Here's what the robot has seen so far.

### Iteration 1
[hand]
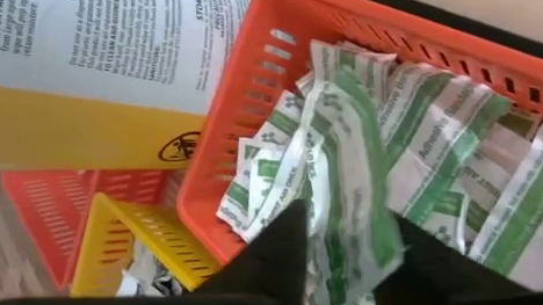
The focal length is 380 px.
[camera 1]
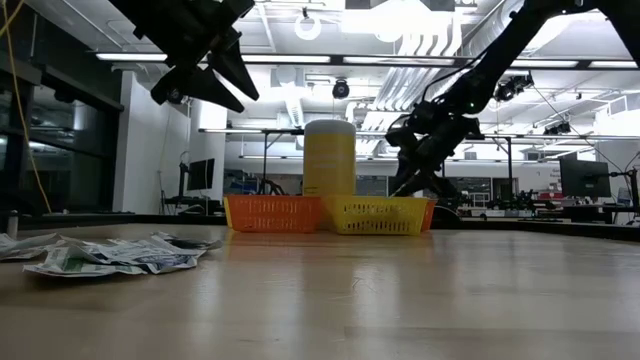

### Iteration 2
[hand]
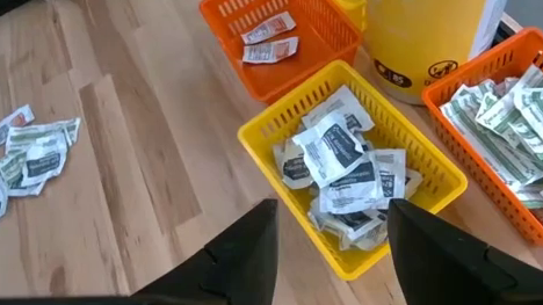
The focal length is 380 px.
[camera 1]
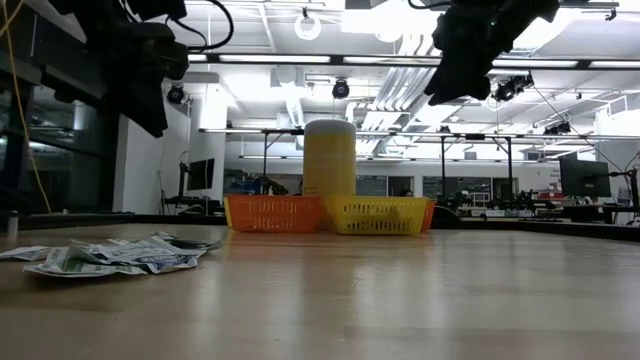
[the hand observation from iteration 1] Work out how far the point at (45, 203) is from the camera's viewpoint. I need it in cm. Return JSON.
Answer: {"estimate_cm": 32.3}
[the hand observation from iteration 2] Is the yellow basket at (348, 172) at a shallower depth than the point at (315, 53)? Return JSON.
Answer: {"estimate": true}
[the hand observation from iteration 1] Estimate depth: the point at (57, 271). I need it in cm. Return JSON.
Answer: {"estimate_cm": 26.5}
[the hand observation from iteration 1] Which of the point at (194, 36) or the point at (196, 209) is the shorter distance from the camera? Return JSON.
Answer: {"estimate": "point at (194, 36)"}
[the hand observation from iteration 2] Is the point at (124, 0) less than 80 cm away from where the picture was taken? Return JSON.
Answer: {"estimate": true}
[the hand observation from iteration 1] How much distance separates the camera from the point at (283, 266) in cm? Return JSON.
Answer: {"estimate_cm": 6.7}
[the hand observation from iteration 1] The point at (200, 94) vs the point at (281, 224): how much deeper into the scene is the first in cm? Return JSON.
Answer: {"estimate_cm": 7.1}
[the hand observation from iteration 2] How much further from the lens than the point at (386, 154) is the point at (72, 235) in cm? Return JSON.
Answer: {"estimate_cm": 9.0}
